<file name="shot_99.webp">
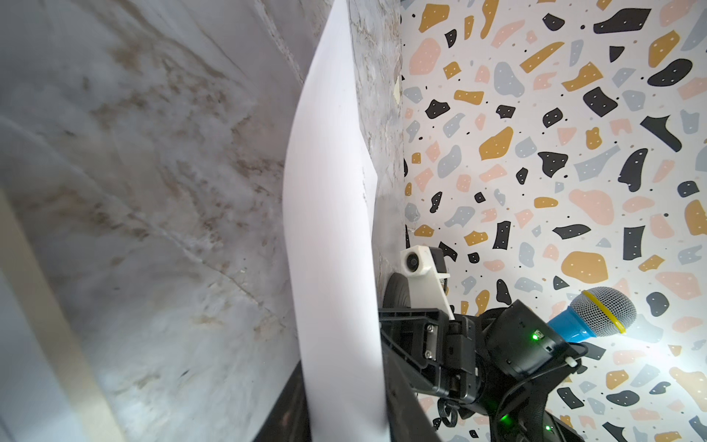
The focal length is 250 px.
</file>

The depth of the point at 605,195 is 41.0 cm.
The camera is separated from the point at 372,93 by 31.8 cm.
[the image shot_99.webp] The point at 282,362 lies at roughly 17.9 cm from the camera.
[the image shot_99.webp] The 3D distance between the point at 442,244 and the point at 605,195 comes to 26.9 cm.
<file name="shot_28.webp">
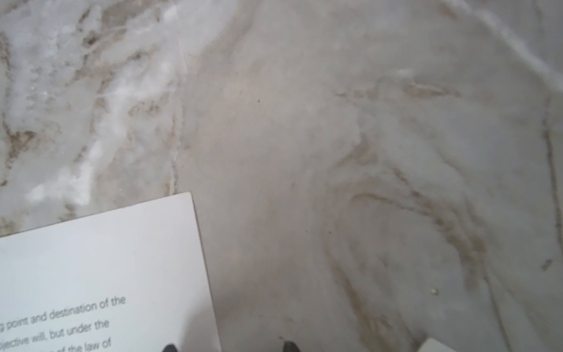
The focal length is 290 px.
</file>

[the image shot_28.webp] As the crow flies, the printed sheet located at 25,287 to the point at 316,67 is 13.1 cm.
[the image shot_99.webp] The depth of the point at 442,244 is 53.0 cm.
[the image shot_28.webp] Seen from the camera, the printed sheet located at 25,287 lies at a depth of 8.9 cm.
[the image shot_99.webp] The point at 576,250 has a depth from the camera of 44.0 cm.
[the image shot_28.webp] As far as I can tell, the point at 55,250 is 9.2 cm from the camera.
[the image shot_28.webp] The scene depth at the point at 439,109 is 11.2 cm.
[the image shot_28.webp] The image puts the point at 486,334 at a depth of 10.3 cm.
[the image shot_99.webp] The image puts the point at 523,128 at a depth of 43.6 cm.
